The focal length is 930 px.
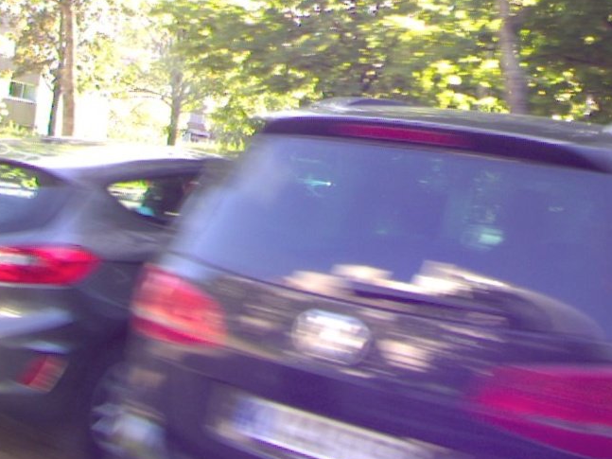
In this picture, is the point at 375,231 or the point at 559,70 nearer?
the point at 375,231

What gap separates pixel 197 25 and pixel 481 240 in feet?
47.9

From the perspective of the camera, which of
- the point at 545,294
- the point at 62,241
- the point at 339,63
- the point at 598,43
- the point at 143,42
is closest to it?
the point at 545,294

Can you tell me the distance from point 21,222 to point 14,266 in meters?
0.19

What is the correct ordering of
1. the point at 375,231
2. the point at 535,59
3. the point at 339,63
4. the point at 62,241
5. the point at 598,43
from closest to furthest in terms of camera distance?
the point at 375,231 → the point at 62,241 → the point at 535,59 → the point at 598,43 → the point at 339,63

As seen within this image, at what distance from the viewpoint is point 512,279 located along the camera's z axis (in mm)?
2275

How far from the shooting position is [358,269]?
2407 millimetres

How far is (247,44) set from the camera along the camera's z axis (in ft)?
49.7

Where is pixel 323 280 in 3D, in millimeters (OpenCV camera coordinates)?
(52, 130, 2519)

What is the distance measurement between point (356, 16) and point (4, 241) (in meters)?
13.5

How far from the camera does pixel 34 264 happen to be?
13.6 feet

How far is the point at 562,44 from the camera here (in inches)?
523

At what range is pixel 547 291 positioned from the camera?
2.20 m

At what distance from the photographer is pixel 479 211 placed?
229cm

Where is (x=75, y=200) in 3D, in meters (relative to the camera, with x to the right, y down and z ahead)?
(-1.03, -0.13, 4.30)

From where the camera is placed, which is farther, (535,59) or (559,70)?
(559,70)

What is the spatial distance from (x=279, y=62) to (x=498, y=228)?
12.4 m

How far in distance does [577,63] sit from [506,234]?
11.6 meters

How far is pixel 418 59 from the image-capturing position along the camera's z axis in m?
12.8

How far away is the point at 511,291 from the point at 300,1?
1394 centimetres

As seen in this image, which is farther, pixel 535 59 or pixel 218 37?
pixel 218 37

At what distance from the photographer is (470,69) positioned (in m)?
13.2

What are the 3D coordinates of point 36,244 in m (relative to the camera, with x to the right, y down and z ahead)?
(-1.15, 0.06, 4.12)
